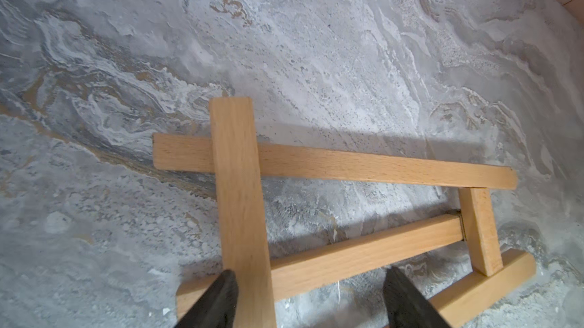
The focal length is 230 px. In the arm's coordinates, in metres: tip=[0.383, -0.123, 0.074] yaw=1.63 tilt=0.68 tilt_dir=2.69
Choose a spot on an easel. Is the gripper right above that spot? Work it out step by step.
Easel: pixel (230, 155)
Going straight down, the gripper lands at: (277, 239)
Offset right in the image ≈ -0.033 m
Offset up in the image ≈ 0.049 m
Image right, in the arm's axes = (cos(yaw), sin(yaw)) = (cos(1.63), sin(1.63)) = (-0.059, 0.998)
Image up, in the arm's axes = (-sin(yaw), cos(yaw)) = (-0.998, -0.059)
Move = offset right × image right + offset up × image up = -0.033 × (-0.059, 0.998) + 0.049 × (-0.998, -0.059) = (-0.047, -0.036) m
New position = tip + move = (0.383, -0.123) + (-0.047, -0.036) = (0.336, -0.159) m
Length of the move = √((-0.047)² + (-0.036)²) = 0.059 m
Lined up (within 0.02 m)? 0.059 ≥ 0.02, so no
